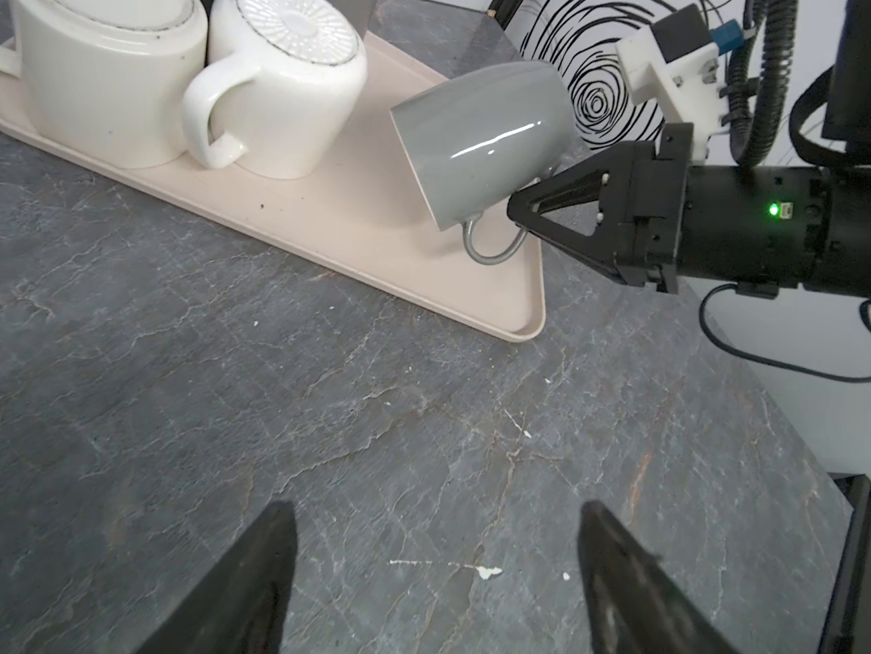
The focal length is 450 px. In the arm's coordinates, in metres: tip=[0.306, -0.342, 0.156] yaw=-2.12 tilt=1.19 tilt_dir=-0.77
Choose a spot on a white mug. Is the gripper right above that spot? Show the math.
White mug: at (106, 59)
Where the gripper would land: (269, 588)
Gap right in the picture ≈ -0.132 m
Gap up in the picture ≈ 0.184 m
Picture right, in the arm's axes = (cos(yaw), sin(yaw)) = (cos(-2.12), sin(-2.12)) = (-0.522, -0.853)
Picture up, in the arm's axes = (-sin(yaw), cos(yaw)) = (0.853, -0.522)
Move = gap right · picture right + gap up · picture up = -0.132 · (-0.522, -0.853) + 0.184 · (0.853, -0.522) = (0.226, 0.017) m
Target = tip + move = (0.306, -0.342) + (0.226, 0.017) = (0.532, -0.325) m
Distance to move = √(0.226² + 0.017²) = 0.227 m
Lined up (within 0.02 m)? 0.227 ≥ 0.02, so no
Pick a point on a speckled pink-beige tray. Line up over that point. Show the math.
Speckled pink-beige tray: at (350, 217)
Where the gripper would land: (269, 588)
Gap right in the picture ≈ 0.010 m
Gap up in the picture ≈ 0.210 m
Picture right, in the arm's axes = (cos(yaw), sin(yaw)) = (cos(-2.12), sin(-2.12)) = (-0.522, -0.853)
Picture up, in the arm's axes = (-sin(yaw), cos(yaw)) = (0.853, -0.522)
Move = gap right · picture right + gap up · picture up = 0.010 · (-0.522, -0.853) + 0.210 · (0.853, -0.522) = (0.174, -0.118) m
Target = tip + move = (0.306, -0.342) + (0.174, -0.118) = (0.480, -0.460) m
Distance to move = √(0.174² + (-0.118)²) = 0.210 m
Lined up before the move (within 0.02 m)? 0.210 ≥ 0.02, so no
